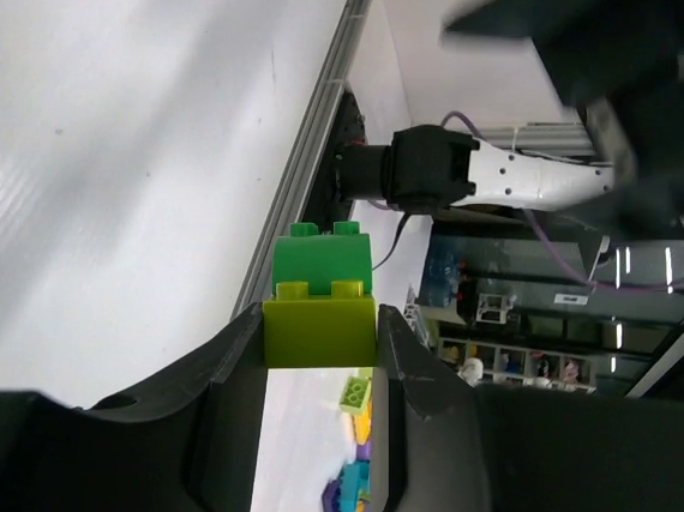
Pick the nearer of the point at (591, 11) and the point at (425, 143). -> Of the point at (591, 11) and the point at (425, 143), the camera is closer to the point at (591, 11).
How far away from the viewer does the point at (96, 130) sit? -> Judging by eye, the point at (96, 130) is 9.9 in from the camera.
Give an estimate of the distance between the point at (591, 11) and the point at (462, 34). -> A straight line from the point at (591, 11) to the point at (462, 34) would be 2.7 in long.
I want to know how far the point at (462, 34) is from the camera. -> In camera coordinates, the point at (462, 34) has a depth of 7.4 in.
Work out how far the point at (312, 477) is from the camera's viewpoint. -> The camera sees the point at (312, 477) at a depth of 22.4 in.
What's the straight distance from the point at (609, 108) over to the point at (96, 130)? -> The point at (609, 108) and the point at (96, 130) sit about 10.2 in from each other.
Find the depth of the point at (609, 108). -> The camera sees the point at (609, 108) at a depth of 8.7 in.
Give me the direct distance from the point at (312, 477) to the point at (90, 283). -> A straight line from the point at (312, 477) to the point at (90, 283) would be 16.5 in long.
